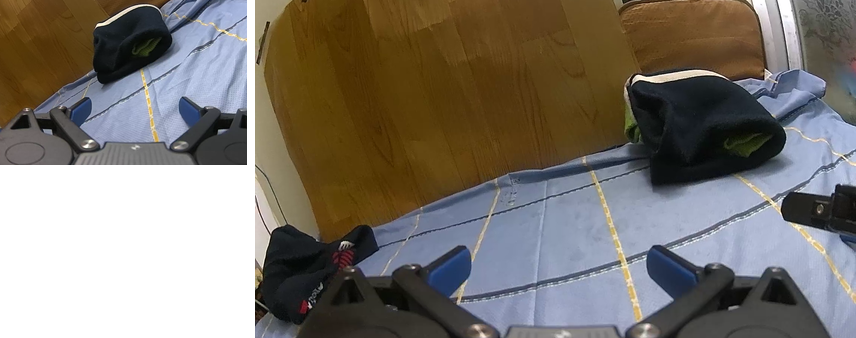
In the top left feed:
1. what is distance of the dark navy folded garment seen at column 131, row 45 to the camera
around 29.2 cm
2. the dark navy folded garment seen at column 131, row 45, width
around 15.7 cm
